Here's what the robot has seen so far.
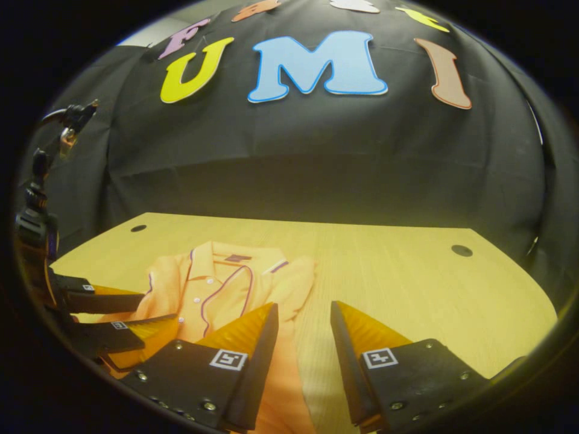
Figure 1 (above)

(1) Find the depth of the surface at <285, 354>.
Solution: approx. 143 mm
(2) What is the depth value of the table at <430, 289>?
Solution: approx. 216 mm
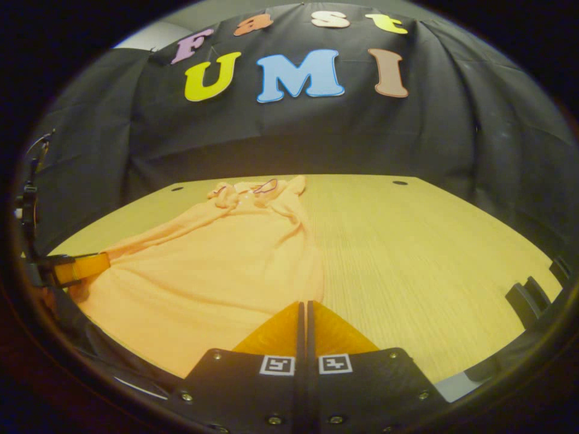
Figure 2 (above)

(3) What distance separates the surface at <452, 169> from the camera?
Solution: approx. 570 mm
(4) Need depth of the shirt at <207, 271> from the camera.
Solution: approx. 215 mm
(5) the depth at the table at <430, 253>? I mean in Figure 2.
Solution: approx. 218 mm
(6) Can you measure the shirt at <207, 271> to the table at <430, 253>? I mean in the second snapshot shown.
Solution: approx. 306 mm
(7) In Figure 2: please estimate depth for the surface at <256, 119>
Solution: approx. 729 mm
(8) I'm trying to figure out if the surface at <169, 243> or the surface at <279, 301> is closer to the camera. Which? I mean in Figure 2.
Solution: the surface at <279, 301>
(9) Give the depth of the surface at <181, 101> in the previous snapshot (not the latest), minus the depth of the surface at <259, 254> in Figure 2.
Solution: 231 mm
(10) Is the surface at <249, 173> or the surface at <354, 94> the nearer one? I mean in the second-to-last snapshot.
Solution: the surface at <354, 94>
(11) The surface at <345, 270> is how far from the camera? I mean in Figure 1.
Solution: approx. 296 mm
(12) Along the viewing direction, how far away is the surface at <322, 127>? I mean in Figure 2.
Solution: approx. 702 mm
